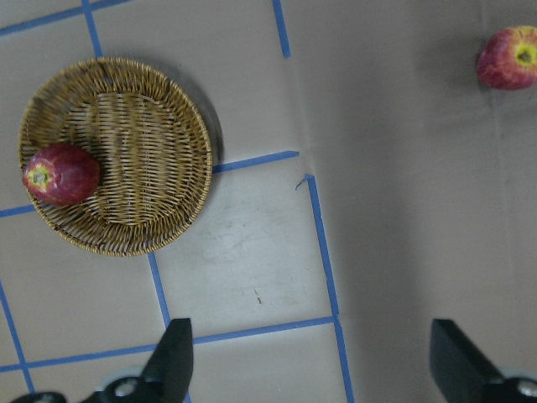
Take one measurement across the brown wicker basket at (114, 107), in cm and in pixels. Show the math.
Physical size ≈ 25.0 cm
Opposite edges: (115, 58), (115, 255)
Apparent size = 255 − 58 = 197 px
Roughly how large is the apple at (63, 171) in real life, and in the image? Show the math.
Physical size ≈ 7.7 cm
Opposite edges: (48, 202), (76, 146)
Apparent size = √((76 − 48)² + (202 − 146)²) = 63 px
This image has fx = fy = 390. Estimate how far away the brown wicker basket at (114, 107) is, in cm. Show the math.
Depth = focal length × physical size / apparent size = 390 × 25.0 / 197 = 49.5 cm
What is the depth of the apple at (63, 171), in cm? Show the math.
Depth = focal length × physical size / apparent size = 390 × 7.7 / 63 = 47.7 cm
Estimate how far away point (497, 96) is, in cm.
51.7
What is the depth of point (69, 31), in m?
0.486
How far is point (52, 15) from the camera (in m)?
0.482
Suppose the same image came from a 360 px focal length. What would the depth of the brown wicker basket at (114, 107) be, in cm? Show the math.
Depth = focal length × physical size / apparent size = 360 × 25.0 / 197 = 45.7 cm
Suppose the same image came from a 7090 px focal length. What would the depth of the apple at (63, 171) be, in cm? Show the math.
Depth = focal length × physical size / apparent size = 7090 × 7.7 / 63 = 866.6 cm
